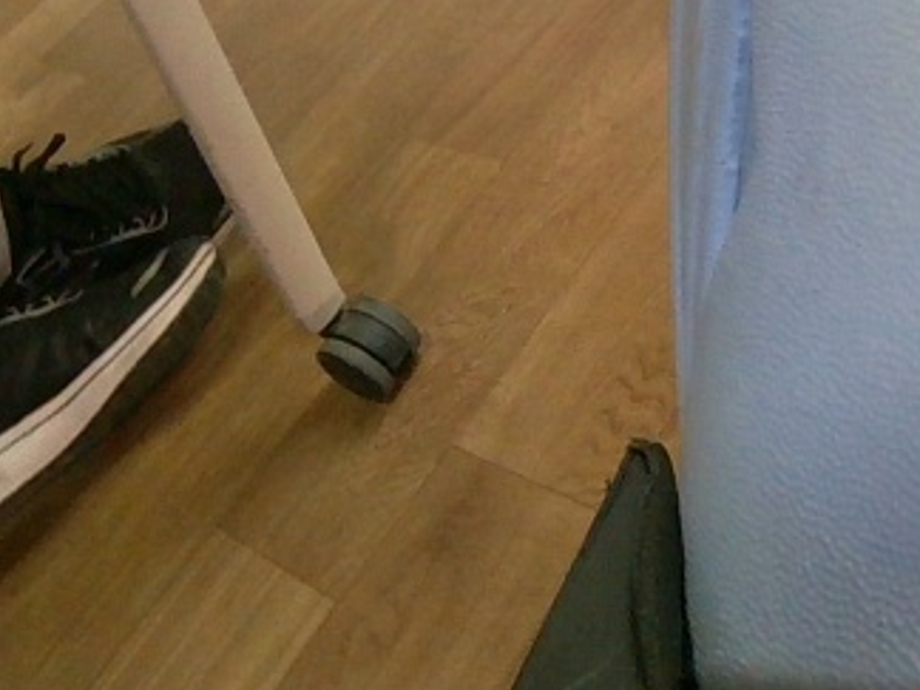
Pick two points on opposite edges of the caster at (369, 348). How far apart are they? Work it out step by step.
Physical size ≈ 5.4 cm
Edges: (343, 384), (396, 313)
Apparent size = √((396 - 343)² + (384 - 313)²) = 89 px
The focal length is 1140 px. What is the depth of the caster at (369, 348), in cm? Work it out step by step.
Distance from the camera = focal length · physical size / apparent size = 1140 · 5.4 / 89 = 69.2 cm
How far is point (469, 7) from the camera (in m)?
1.01
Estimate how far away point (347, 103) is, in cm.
96.8
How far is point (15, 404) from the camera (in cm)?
69.2
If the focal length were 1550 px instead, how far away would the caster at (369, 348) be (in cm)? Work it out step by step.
Distance from the camera = focal length · physical size / apparent size = 1550 · 5.4 / 89 = 94.0 cm
